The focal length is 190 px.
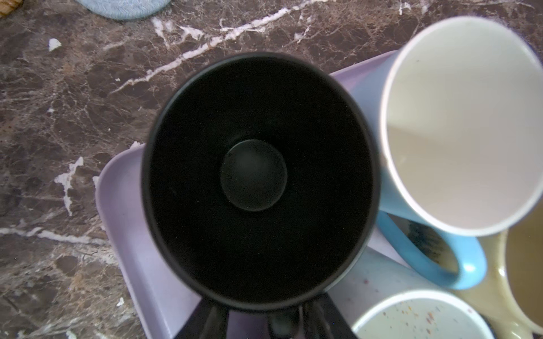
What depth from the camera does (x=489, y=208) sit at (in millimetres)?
84

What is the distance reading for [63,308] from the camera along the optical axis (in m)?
0.155

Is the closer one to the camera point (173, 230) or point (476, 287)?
point (173, 230)

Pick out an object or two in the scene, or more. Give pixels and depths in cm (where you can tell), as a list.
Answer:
- lavender tray (129,223): 15.8 cm
- light blue mug (458,123): 10.9 cm
- black mug (258,176)

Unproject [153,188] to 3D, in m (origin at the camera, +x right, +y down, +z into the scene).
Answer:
(-0.039, 0.006, 0.067)

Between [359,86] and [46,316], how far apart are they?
0.276 m

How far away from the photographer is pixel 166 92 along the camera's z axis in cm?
16.6

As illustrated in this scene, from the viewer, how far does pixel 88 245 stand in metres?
0.158

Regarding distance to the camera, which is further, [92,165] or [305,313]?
[92,165]

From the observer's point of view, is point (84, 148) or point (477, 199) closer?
point (477, 199)

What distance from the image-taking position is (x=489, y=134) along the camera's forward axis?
0.097m

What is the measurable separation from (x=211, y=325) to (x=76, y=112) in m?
0.193

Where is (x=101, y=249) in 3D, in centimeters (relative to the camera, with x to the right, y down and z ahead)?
(-13.7, 6.3, 15.9)

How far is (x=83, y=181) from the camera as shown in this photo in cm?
15.8

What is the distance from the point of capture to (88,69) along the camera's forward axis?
160mm

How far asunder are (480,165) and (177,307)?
0.741ft

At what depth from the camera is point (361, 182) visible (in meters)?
0.078

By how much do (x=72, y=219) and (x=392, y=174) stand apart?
0.227 m
